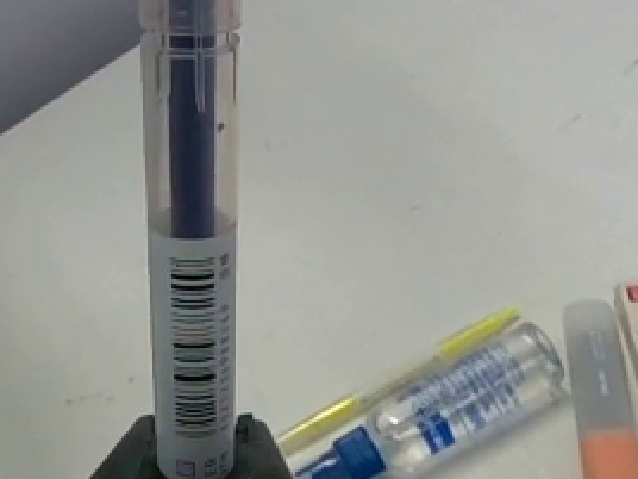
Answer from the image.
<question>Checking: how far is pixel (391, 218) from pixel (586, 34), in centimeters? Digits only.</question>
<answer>17.8</answer>
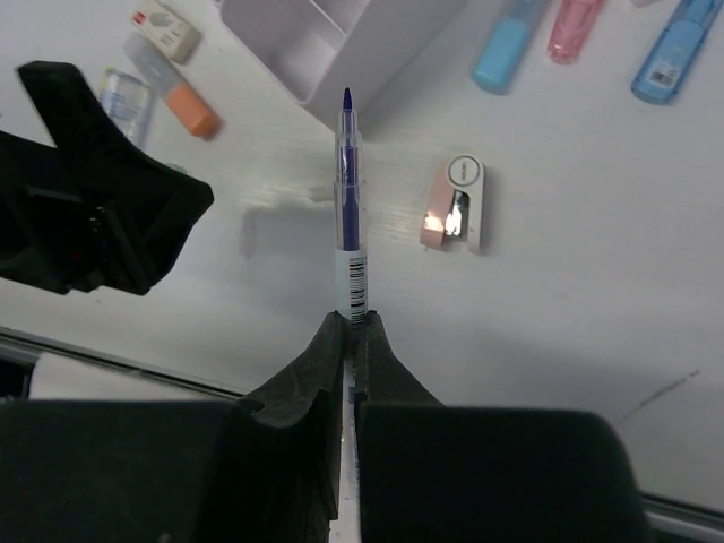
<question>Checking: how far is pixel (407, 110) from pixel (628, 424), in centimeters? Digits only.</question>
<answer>26.9</answer>
